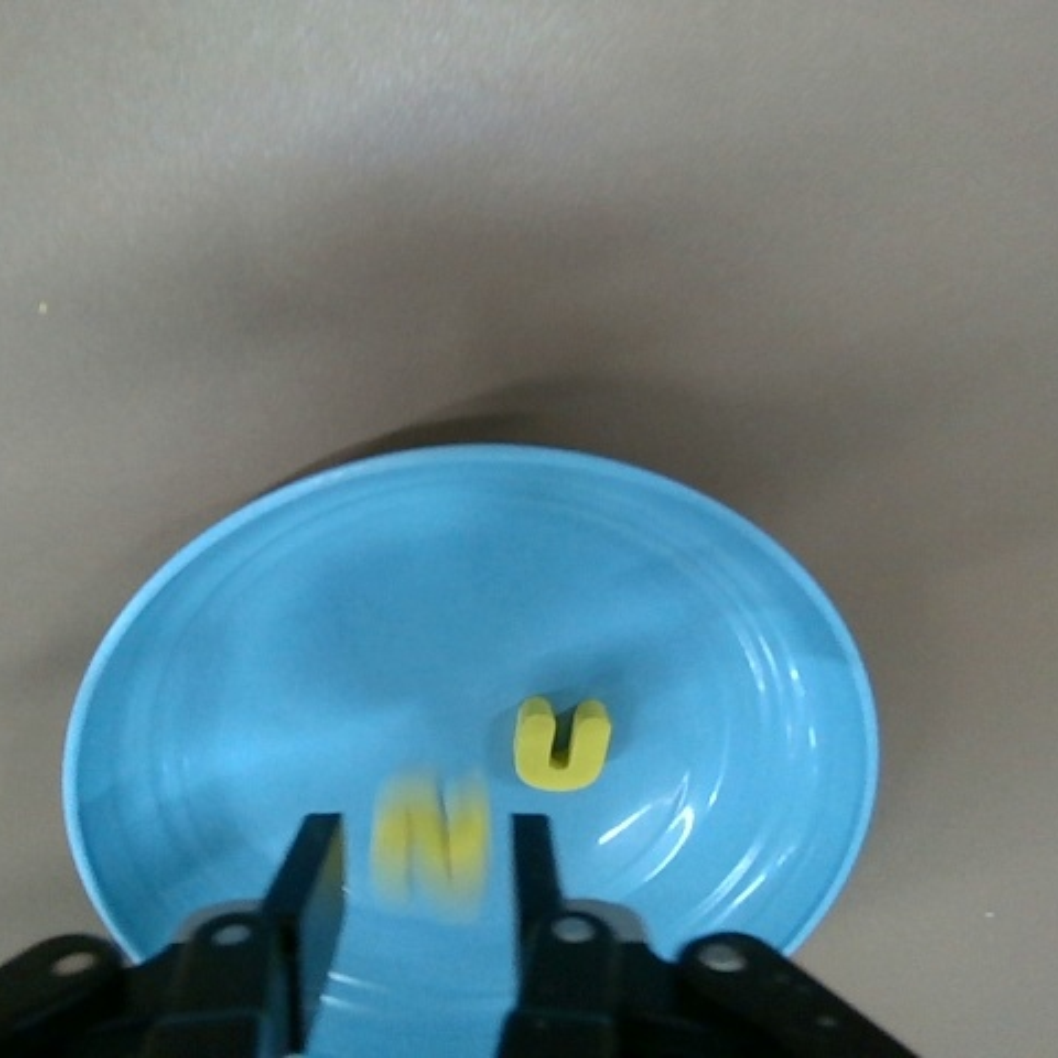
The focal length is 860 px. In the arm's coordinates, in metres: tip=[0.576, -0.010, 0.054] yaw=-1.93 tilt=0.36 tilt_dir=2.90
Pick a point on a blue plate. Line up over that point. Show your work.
Blue plate: pixel (351, 638)
Spot straight below the gripper: (426, 694)
Gap right in the picture: about -0.017 m
Gap up in the picture: about 0.017 m
Picture right, in the arm's axes = (cos(yaw), sin(yaw)) = (cos(-1.93), sin(-1.93)) = (-0.352, -0.936)
Picture up, in the arm's axes = (-sin(yaw), cos(yaw)) = (0.936, -0.352)
Move = gap right * picture right + gap up * picture up = -0.017 * (-0.352, -0.936) + 0.017 * (0.936, -0.352) = (0.022, 0.010) m
Goal = tip + move = (0.576, -0.010) + (0.022, 0.010) = (0.598, 0.000) m
Distance to move = sqrt(0.022^2 + 0.010^2) = 0.024 m
Lined up before moving (within 0.02 m)? 0.024 >= 0.02, so no
